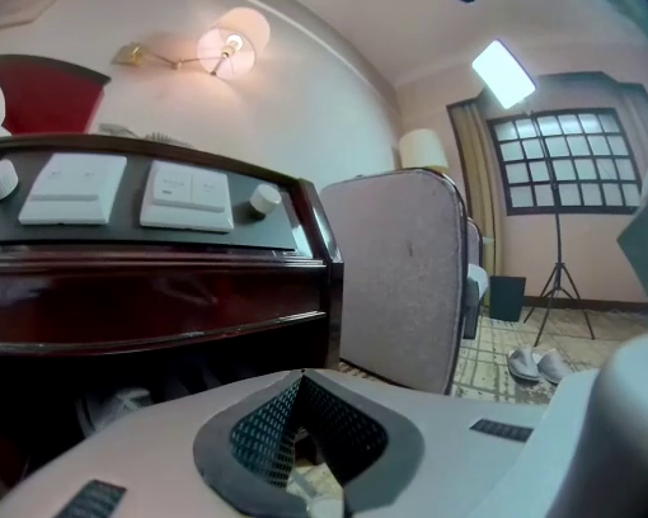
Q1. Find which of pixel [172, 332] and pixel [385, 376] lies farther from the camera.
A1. It would be pixel [385, 376].

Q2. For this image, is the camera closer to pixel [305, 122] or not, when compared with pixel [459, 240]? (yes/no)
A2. no

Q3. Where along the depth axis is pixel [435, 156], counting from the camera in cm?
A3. I'd say 151.3 centimeters.

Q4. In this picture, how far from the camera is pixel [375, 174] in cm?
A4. It's about 60.2 centimeters away.

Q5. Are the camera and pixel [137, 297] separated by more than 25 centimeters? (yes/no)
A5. no

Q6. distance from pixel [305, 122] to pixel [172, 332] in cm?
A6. 115.3 centimeters or so.

